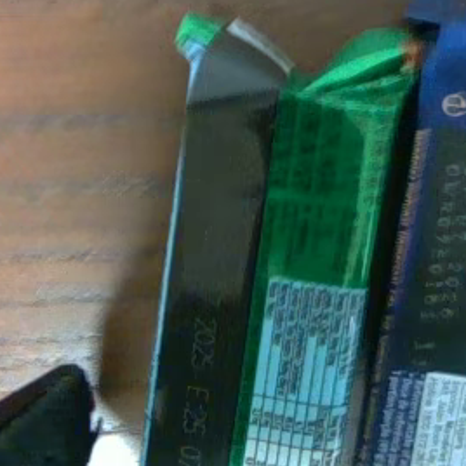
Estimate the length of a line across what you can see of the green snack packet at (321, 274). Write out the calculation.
Real span ≈ 1.5 cm
Edges: (256, 263), (368, 282)
Span in the image = √((368 − 256)² + (282 − 263)²) = 114 px
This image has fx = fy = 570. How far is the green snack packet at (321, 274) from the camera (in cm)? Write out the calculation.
Depth = focal length × real span ÷ span in the image = 570 × 1.5 ÷ 114 = 7.5 cm
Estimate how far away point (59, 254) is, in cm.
9.7
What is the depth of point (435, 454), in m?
0.074
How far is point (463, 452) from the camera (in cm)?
7.4
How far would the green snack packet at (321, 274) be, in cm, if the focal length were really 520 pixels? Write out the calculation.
Depth = focal length × real span ÷ span in the image = 520 × 1.5 ÷ 114 = 6.8 cm
